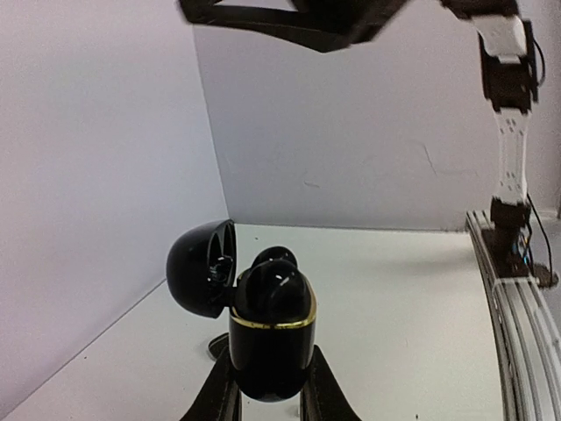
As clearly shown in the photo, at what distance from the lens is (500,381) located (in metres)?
0.277

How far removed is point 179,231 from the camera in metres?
0.785

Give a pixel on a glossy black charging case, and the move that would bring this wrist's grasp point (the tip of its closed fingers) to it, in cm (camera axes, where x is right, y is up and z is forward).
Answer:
[270,346], offset (0.0, 2.1, -3.0)

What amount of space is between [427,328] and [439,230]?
0.417 metres

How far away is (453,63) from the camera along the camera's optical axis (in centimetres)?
57.2

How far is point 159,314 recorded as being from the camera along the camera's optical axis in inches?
22.23

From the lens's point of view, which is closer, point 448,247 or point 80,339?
point 80,339

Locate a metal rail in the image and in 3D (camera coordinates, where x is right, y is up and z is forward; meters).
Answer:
[517,298], at (0.440, -0.167, 0.391)

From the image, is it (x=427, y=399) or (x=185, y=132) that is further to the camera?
(x=185, y=132)

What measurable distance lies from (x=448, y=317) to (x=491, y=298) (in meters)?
0.106

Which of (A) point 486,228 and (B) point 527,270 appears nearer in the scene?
(B) point 527,270

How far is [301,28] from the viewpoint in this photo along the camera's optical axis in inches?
4.88

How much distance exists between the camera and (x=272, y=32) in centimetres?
12.5

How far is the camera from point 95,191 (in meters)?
0.541

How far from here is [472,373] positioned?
0.307m

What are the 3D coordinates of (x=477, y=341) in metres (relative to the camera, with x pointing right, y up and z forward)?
(0.318, -0.211, 0.355)

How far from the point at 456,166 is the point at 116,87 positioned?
84.3 centimetres

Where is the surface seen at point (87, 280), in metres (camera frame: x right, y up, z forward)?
(-0.381, -0.153, 0.521)

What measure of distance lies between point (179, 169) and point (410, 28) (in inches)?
27.50
